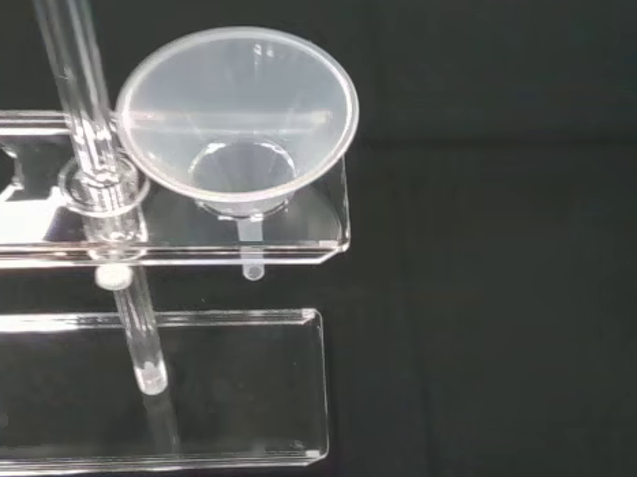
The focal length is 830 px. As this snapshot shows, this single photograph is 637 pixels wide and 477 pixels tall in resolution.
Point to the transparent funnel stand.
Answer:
(77,401)

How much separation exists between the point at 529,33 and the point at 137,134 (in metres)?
0.48

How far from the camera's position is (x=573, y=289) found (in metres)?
0.54

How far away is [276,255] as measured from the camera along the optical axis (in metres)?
0.32

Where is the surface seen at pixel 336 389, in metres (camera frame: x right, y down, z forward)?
(0.010, 0.088, 0.489)

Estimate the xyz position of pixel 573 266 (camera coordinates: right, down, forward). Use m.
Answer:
(0.168, 0.018, 0.553)

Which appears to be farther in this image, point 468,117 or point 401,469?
point 468,117

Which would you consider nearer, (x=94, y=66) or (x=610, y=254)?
(x=94, y=66)

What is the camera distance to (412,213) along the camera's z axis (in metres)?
0.57

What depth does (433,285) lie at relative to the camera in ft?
1.76

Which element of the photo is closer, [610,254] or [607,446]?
[607,446]

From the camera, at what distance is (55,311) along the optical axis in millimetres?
513

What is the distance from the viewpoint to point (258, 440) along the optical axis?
0.47m

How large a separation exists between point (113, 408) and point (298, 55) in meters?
0.24

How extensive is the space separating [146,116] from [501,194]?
333 mm

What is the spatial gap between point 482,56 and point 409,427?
340mm

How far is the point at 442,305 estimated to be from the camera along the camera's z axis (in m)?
0.53

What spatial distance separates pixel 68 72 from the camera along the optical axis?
0.29 m
